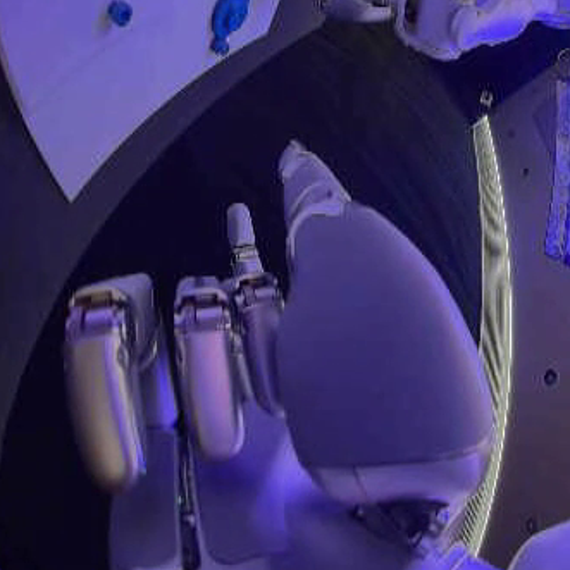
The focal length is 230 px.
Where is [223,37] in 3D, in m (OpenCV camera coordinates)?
(-0.084, -0.245, 0.220)

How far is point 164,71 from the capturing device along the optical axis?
196 millimetres

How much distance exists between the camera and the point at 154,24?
137 mm

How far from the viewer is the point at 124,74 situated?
15.0cm

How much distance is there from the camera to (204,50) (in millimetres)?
229

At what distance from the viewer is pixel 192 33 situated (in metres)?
0.187

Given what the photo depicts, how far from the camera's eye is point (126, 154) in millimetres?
241

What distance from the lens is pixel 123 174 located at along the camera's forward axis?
0.259 metres

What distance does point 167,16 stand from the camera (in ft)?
0.467

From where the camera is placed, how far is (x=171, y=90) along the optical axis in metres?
0.230
